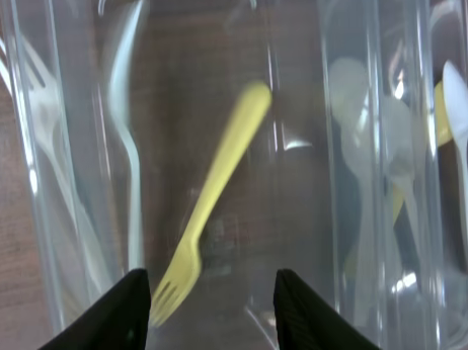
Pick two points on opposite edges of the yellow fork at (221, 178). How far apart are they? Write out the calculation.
Real span ≈ 18.2 cm
Opposite edges: (159, 324), (263, 83)
Apparent span = √((263 - 159)² + (324 - 83)²) = 262 px
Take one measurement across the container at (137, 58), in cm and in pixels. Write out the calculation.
Real span ≈ 28.7 cm
Opposite edges: (26, 167), (438, 167)
Apparent span = 438 - 26 = 412 px
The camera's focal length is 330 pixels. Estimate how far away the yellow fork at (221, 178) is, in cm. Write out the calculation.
Distance = focal length × real span / apparent span = 330 × 18.2 / 262 = 22.9 cm
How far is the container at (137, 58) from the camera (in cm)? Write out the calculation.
Distance = focal length × real span / apparent span = 330 × 28.7 / 412 = 23.0 cm
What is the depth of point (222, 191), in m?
0.23
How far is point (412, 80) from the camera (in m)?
0.23
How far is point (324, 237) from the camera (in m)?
0.24
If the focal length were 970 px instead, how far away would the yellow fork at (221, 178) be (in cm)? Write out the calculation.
Distance = focal length × real span / apparent span = 970 × 18.2 / 262 = 67.4 cm
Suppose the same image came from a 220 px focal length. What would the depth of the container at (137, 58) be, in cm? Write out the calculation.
Distance = focal length × real span / apparent span = 220 × 28.7 / 412 = 15.3 cm
